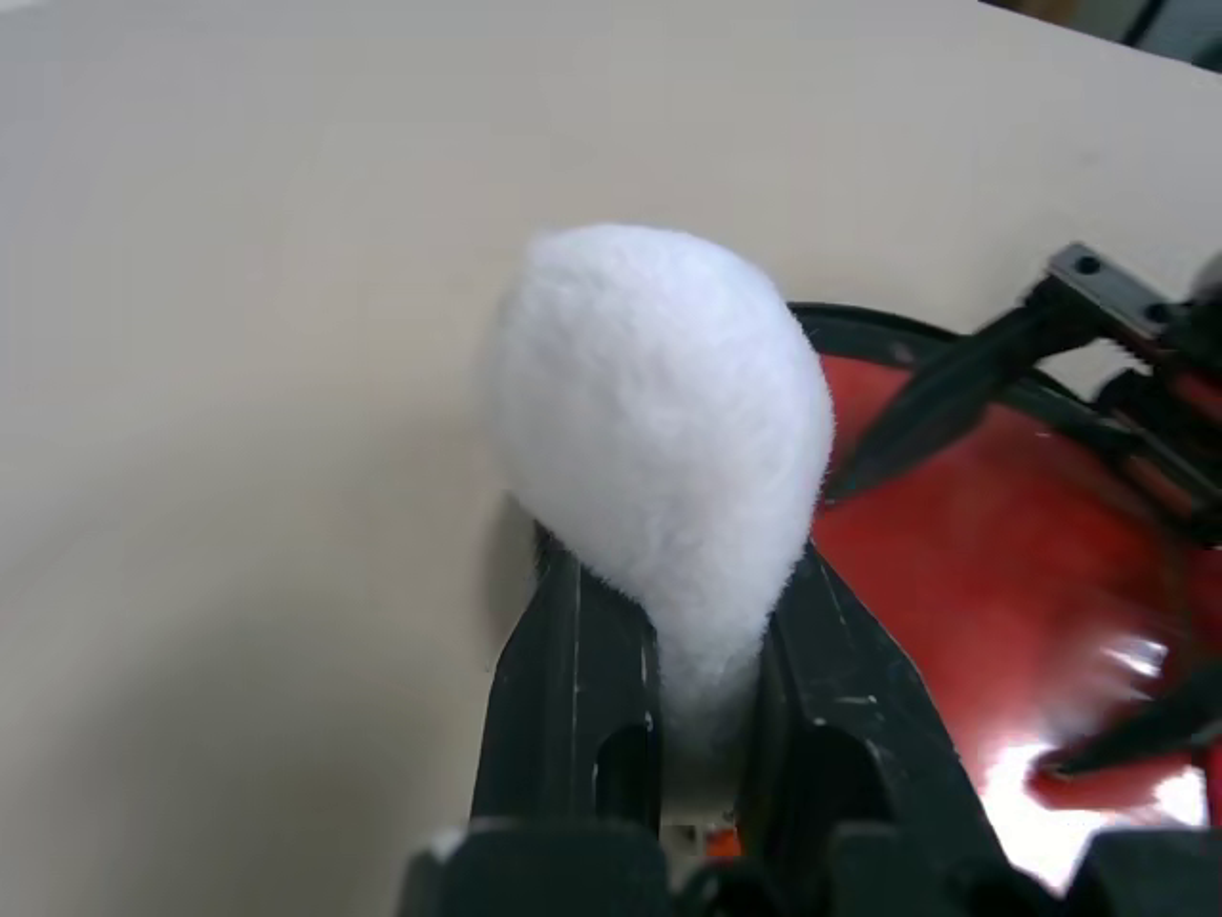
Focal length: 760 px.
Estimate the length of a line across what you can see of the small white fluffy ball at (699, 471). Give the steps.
True span ≈ 2.9 cm
Endpoints: (568, 547), (830, 397)
Span in pixels = √((830 − 568)² + (547 − 397)²) = 302 px
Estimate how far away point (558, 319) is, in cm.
6.8
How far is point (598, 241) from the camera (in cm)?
6.9
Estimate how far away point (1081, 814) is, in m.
0.15
